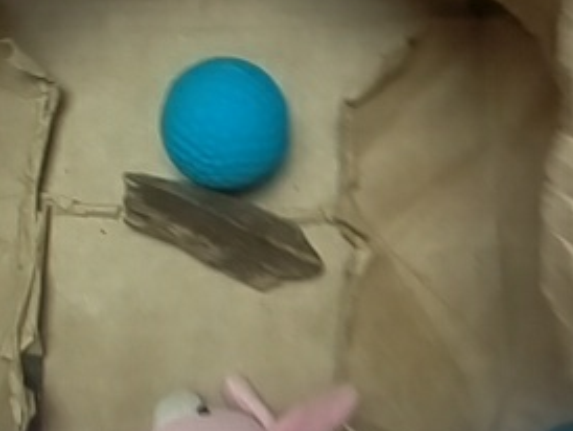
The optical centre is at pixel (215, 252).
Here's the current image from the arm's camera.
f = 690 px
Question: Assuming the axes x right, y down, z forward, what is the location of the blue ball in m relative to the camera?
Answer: (0.003, -0.038, 0.201)

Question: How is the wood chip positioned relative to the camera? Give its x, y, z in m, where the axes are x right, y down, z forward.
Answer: (0.002, -0.007, 0.223)

